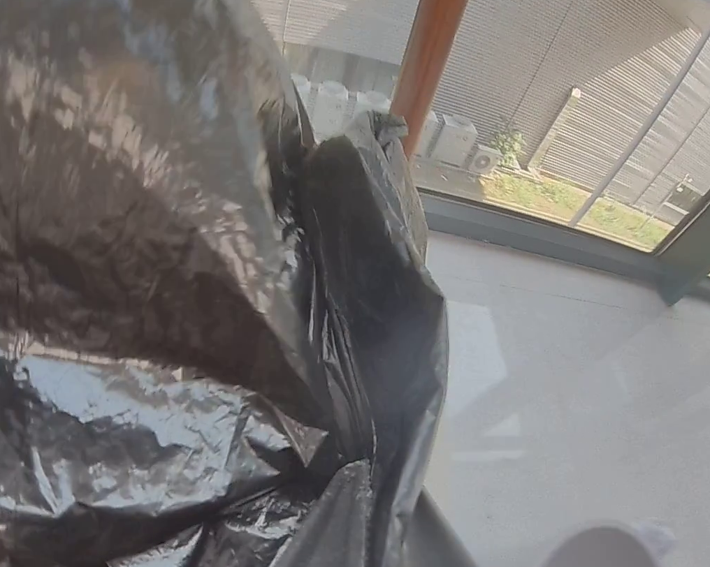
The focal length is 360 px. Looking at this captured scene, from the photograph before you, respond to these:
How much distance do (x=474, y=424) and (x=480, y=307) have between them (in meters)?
0.261

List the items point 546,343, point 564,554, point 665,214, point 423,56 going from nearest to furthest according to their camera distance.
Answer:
point 423,56
point 564,554
point 546,343
point 665,214

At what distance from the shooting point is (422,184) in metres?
0.847

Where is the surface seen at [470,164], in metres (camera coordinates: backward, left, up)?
(-0.807, -0.270, 0.279)

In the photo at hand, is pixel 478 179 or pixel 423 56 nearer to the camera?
pixel 423 56

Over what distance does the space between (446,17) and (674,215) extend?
1221mm

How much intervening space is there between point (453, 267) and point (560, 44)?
0.527 m

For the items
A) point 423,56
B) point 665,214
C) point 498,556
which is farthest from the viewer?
point 665,214

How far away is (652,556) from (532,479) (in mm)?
283

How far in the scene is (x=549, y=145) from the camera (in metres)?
0.762

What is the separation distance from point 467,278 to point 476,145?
0.998 ft

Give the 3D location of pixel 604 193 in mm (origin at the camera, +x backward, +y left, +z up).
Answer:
(-863, -684, 251)

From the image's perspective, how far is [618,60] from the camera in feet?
1.938

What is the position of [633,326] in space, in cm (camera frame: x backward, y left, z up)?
(-85.7, -77.8, -11.9)

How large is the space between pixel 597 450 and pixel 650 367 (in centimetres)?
36.5

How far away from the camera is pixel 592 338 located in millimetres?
779

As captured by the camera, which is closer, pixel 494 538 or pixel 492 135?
pixel 494 538

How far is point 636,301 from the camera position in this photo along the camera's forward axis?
0.934m

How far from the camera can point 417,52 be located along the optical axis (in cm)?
19.9

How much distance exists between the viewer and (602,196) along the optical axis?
2.863ft

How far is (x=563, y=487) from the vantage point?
0.532 m

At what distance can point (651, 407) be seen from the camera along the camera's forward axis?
2.276 feet

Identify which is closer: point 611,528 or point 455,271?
point 611,528
